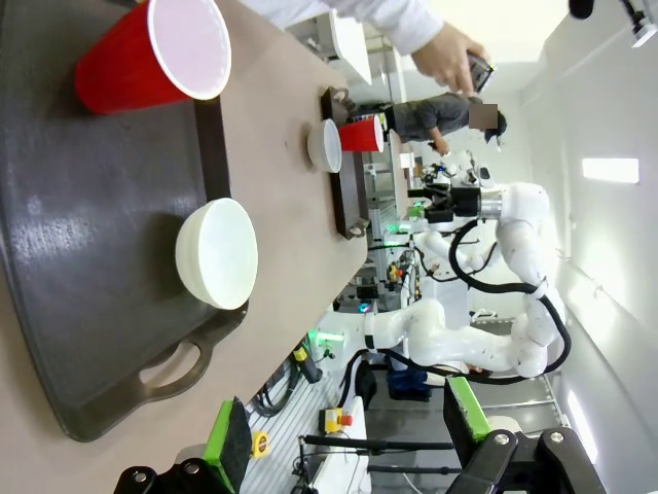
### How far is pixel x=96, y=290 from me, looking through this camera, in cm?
27.5

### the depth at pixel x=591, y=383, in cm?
295.1

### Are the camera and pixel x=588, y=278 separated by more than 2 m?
Yes

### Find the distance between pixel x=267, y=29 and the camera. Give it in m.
0.590

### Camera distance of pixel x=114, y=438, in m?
0.277

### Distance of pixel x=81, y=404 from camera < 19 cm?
No

